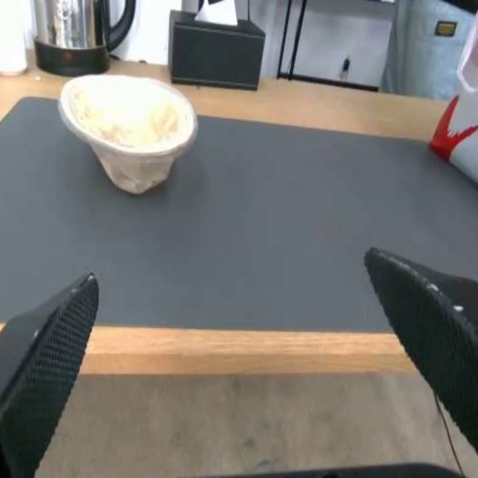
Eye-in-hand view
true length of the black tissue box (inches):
7.9
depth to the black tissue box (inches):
26.8
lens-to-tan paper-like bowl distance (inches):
13.4
